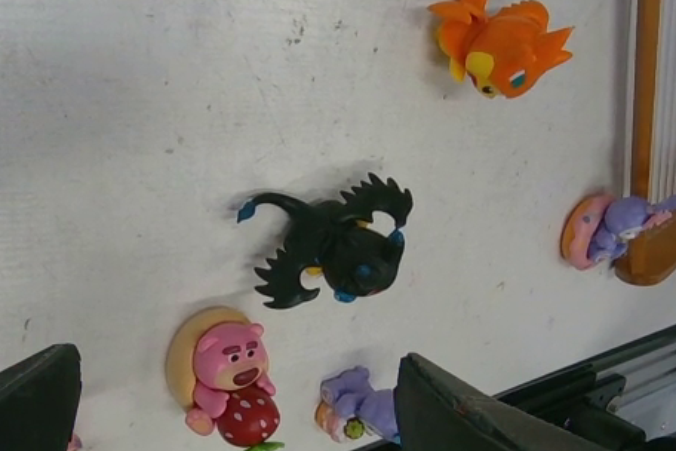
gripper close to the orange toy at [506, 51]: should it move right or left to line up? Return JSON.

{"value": "right"}

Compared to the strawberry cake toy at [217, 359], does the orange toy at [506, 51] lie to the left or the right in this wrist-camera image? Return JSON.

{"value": "right"}

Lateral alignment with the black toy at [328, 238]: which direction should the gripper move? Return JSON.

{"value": "right"}

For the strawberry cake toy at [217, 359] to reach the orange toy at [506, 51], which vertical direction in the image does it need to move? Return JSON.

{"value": "up"}

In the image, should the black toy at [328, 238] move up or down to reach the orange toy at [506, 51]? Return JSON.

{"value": "up"}

